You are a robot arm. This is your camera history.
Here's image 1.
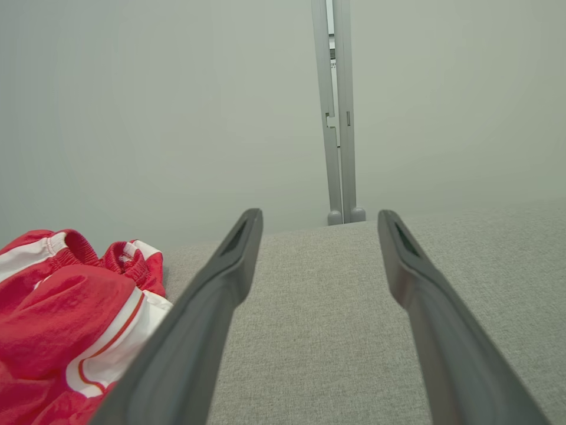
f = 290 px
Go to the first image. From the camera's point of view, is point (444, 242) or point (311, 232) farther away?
point (311, 232)
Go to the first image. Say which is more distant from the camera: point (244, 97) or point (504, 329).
point (244, 97)
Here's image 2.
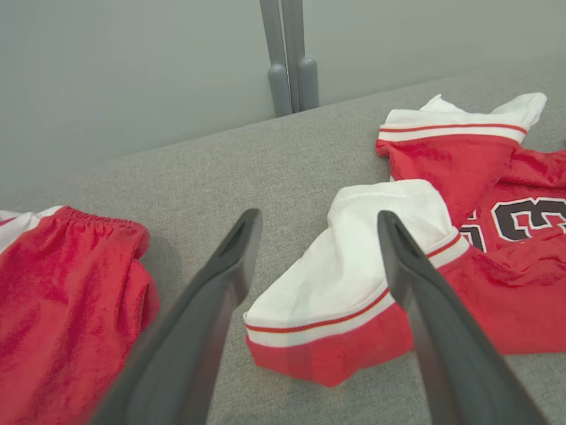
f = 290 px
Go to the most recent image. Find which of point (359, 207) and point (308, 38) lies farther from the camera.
point (308, 38)
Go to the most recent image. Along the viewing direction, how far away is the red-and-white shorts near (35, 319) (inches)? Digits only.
7.1
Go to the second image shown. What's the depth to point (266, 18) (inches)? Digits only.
20.0
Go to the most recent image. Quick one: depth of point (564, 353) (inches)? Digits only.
7.2
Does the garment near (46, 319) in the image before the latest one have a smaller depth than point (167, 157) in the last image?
yes
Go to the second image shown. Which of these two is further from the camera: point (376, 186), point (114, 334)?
point (376, 186)
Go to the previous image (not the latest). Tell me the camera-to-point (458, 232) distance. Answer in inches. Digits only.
15.1
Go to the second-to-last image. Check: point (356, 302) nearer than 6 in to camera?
no
